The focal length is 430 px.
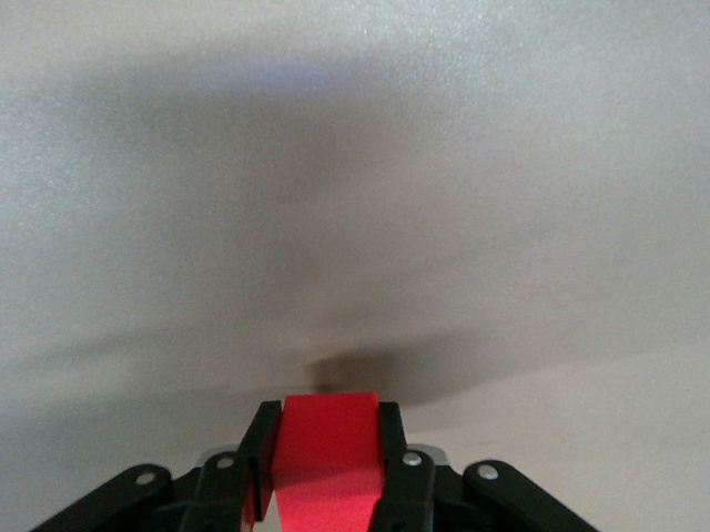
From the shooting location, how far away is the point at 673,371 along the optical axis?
0.177 meters

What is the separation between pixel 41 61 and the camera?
0.125 m

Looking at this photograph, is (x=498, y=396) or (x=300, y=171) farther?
(x=498, y=396)

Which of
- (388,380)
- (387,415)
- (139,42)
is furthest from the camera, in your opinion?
(388,380)

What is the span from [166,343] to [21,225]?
63mm

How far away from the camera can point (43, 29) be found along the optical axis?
0.122 metres

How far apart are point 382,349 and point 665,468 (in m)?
0.152

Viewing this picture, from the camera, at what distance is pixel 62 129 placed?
13.3cm

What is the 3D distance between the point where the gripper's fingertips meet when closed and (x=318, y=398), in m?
0.013

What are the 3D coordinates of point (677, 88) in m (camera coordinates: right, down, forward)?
(0.100, -0.056, 0.133)

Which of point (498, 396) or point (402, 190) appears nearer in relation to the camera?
point (402, 190)

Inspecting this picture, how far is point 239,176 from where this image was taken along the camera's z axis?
0.461 feet

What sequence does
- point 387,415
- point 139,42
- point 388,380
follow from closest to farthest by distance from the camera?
point 139,42, point 387,415, point 388,380

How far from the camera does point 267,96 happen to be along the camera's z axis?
0.430ft

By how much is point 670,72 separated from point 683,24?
13 mm

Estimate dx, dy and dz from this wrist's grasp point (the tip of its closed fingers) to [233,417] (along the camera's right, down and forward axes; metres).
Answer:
(-0.041, 0.003, 0.016)

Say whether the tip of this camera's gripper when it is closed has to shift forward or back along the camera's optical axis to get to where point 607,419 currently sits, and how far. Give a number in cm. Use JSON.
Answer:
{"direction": "forward", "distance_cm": 2.3}

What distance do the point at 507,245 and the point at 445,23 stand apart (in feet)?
0.245

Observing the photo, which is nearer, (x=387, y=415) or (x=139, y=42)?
(x=139, y=42)

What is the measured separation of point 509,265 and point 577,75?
0.212 feet

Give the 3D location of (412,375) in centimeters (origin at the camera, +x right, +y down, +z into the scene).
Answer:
(2.2, 4.4, 17.4)

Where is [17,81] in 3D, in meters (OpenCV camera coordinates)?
(-0.102, -0.056, 0.127)

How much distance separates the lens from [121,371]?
0.169 m

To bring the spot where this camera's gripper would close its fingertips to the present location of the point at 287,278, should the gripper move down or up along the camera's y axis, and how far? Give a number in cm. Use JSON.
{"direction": "up", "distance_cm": 5.6}

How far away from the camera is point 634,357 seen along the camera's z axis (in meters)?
0.174

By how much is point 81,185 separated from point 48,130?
0.061 ft

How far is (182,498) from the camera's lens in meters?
0.109
